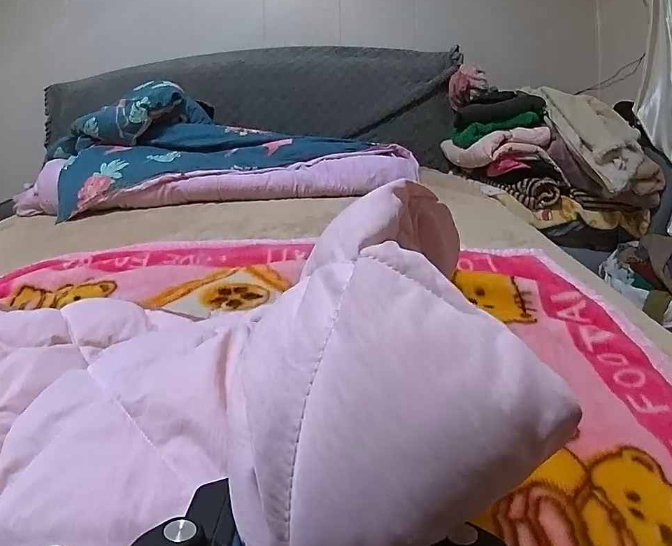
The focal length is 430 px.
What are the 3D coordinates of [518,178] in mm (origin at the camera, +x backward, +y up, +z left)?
(-1529, 385, -699)

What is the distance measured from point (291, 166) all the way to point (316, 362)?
1293 mm

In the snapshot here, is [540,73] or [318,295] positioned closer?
[318,295]

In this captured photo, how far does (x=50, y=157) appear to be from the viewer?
155.5 centimetres

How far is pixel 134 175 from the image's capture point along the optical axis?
1.25m

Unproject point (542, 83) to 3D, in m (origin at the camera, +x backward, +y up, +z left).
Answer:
(-2.034, 1.096, -1.135)

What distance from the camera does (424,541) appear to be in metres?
0.07

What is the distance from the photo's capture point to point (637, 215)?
4.831ft

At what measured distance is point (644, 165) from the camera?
138.2 centimetres

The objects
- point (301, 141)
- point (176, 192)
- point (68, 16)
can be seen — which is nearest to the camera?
point (176, 192)

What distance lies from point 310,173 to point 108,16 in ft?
5.83

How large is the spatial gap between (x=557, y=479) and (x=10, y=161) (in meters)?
3.00

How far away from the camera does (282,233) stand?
0.92 meters

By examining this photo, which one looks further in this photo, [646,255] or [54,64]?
[54,64]

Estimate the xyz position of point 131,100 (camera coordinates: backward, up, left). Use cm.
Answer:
(-141.4, 68.8, 76.0)

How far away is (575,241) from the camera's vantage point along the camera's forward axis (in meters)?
1.49

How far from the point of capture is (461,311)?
83mm

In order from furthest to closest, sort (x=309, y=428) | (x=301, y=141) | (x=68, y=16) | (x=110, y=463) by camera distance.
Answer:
(x=68, y=16) > (x=301, y=141) > (x=110, y=463) > (x=309, y=428)

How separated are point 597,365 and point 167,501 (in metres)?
0.44

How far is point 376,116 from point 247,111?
602mm

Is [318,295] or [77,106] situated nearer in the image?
[318,295]

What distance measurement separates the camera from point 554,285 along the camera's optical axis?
562 millimetres

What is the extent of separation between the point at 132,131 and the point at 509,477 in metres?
1.63
